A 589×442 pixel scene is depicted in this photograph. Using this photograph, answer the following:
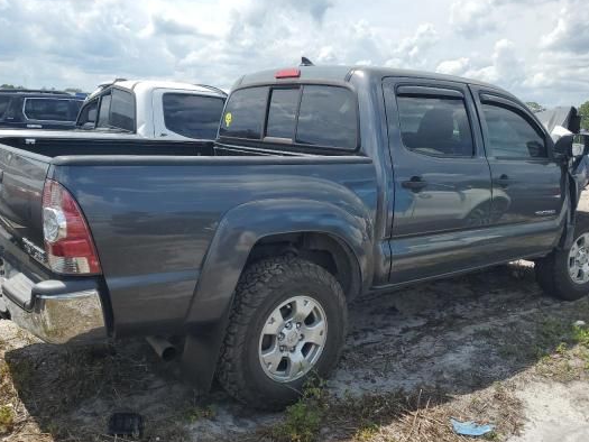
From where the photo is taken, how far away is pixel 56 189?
2456 mm

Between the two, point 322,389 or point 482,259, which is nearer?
point 322,389

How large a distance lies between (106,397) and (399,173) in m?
2.22

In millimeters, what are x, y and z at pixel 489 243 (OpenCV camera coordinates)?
(1457, 173, 4396)

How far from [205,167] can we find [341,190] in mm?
894

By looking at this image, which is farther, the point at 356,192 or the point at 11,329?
the point at 11,329

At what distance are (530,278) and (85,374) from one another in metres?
4.50

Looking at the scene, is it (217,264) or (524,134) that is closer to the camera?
(217,264)

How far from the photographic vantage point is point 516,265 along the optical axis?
6.46 m

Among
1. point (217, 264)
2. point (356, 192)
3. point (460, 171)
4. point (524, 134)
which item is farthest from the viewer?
point (524, 134)

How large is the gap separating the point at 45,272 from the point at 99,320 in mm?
378

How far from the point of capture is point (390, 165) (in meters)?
3.64

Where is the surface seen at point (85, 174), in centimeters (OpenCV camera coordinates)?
(-90, -20, 247)

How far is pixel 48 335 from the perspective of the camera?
100 inches

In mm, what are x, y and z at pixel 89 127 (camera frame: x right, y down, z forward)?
(-2909, -1327, 8174)

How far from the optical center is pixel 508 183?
4.46 meters

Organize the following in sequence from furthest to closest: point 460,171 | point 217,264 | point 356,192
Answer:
point 460,171, point 356,192, point 217,264

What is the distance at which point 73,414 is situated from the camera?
122 inches

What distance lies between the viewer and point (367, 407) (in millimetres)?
3286

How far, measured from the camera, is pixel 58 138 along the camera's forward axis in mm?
4046

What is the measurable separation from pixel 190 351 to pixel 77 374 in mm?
845

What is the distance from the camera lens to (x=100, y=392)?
131 inches

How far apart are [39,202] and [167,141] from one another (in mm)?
2106
